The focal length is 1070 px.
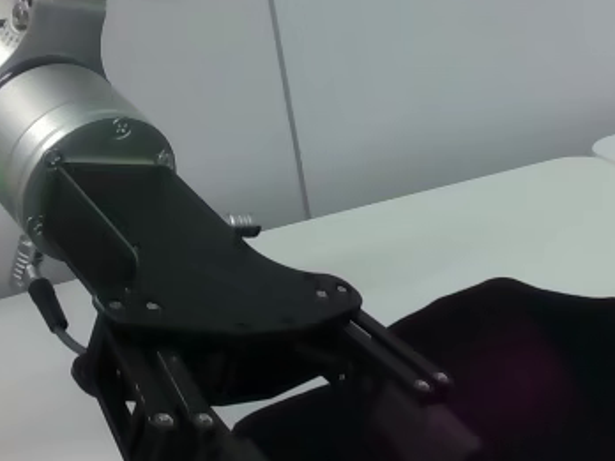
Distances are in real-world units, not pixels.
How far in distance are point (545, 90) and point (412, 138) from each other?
0.118m

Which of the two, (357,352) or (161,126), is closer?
(357,352)

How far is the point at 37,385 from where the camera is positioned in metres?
0.620

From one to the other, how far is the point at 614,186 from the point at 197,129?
31.0 cm

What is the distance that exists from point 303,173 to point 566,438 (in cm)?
42.1

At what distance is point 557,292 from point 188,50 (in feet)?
1.119

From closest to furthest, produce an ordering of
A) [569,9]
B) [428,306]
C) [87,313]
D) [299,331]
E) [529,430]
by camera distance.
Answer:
1. [299,331]
2. [529,430]
3. [428,306]
4. [87,313]
5. [569,9]

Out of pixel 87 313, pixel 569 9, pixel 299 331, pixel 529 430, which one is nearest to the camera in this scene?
pixel 299 331

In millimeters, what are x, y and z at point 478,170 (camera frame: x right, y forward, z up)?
(141, 884, 50)

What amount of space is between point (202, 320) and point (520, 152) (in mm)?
630

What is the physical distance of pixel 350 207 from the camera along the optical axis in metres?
0.870

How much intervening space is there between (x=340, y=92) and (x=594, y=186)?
0.206 metres

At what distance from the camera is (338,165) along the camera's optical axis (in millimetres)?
855

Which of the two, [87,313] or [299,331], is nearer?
[299,331]

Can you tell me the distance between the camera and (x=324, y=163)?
0.851m

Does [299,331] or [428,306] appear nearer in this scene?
[299,331]

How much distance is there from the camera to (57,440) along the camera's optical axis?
0.558 m

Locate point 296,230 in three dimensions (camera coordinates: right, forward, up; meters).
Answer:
(-0.008, 0.784, 0.000)

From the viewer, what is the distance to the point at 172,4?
774 mm

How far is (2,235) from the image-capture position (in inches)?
30.96

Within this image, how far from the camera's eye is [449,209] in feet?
2.542

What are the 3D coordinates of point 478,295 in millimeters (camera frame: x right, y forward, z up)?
(96, 604, -37)

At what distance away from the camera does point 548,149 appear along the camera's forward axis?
2.939 feet
